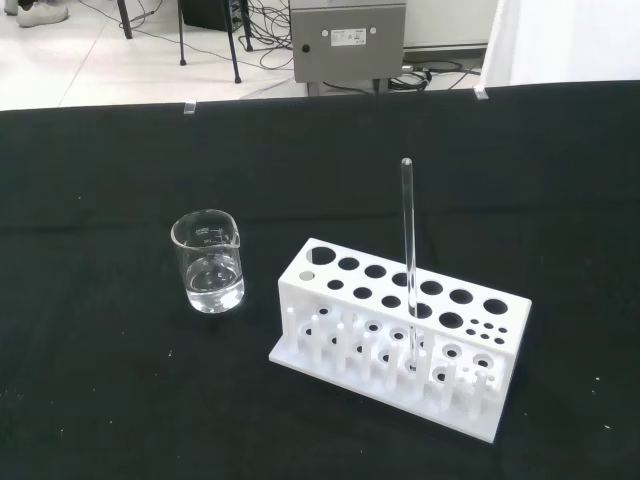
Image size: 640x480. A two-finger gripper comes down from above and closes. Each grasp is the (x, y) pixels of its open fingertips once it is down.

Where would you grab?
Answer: [[379, 194], [420, 182]]

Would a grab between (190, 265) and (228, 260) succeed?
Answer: No

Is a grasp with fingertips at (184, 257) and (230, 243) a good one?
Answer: No

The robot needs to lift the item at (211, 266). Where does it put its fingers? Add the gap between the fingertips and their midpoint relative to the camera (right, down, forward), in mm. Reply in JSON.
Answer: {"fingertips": [[166, 257], [248, 242]], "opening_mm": 88, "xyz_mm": [-124, 10, 659]}

